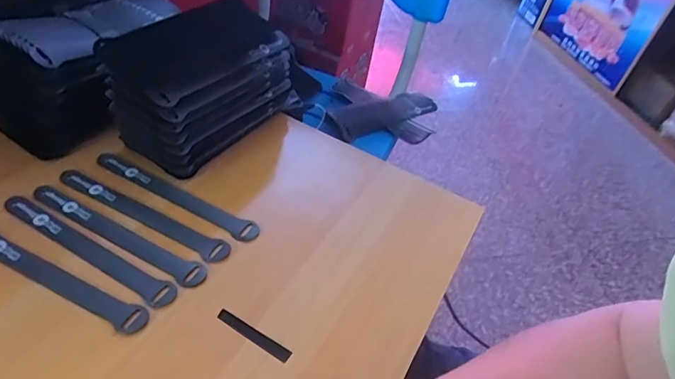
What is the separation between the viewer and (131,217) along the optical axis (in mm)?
466

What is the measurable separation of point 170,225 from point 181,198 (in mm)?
36

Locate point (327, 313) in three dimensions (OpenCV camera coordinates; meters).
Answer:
(-0.009, 0.109, 0.406)

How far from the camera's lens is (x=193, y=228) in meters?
0.467

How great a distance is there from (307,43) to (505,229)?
2.773 feet

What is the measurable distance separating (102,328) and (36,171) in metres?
0.231

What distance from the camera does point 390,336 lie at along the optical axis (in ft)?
1.328

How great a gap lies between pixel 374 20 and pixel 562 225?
3.107 feet

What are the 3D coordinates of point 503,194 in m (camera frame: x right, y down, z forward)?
(0.575, 0.017, 1.601)

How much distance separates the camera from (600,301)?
1336mm

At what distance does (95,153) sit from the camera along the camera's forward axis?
53.1 cm

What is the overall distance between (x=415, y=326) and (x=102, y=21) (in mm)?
518

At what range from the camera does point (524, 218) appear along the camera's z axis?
1.530m

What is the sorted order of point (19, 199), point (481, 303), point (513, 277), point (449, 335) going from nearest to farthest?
point (19, 199), point (449, 335), point (481, 303), point (513, 277)

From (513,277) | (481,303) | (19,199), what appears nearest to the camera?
(19,199)

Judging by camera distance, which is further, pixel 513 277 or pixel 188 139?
pixel 513 277

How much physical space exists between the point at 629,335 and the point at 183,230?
1.302ft

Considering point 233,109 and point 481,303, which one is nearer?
point 233,109

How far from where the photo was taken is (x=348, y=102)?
890 mm

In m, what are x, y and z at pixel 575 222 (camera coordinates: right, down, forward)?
(0.852, 0.119, 1.661)

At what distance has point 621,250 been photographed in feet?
5.327

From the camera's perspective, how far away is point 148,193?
492mm

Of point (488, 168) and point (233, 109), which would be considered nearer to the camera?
point (233, 109)
